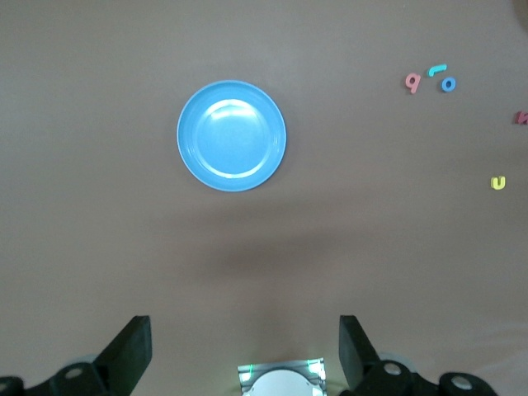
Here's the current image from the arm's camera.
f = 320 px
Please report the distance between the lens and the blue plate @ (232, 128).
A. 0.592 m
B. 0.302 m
A
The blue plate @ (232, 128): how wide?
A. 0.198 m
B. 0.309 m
A
